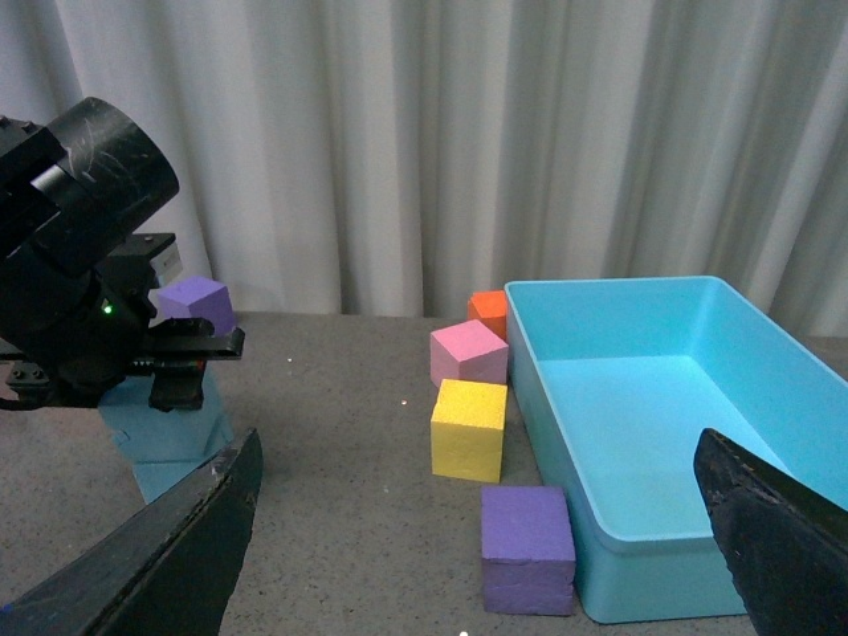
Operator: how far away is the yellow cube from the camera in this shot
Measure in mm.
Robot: 441
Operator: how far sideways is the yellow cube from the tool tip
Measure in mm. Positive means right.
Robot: 29
